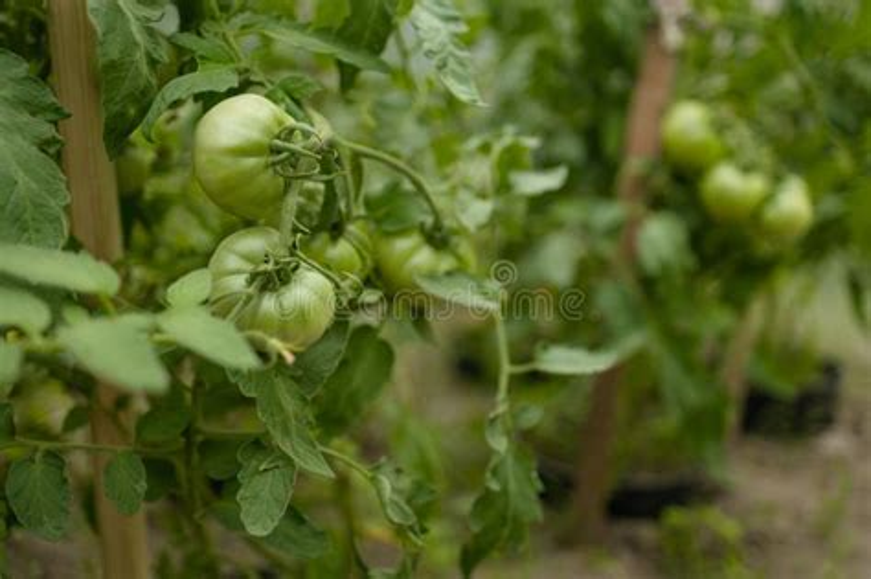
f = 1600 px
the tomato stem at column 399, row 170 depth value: 94.6 cm
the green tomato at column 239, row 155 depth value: 82.9 cm
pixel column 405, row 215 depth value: 99.3 cm
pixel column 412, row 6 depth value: 92.5 cm
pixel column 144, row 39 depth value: 83.6 cm
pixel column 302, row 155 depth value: 83.4 cm
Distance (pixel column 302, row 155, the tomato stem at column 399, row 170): 12.2 cm
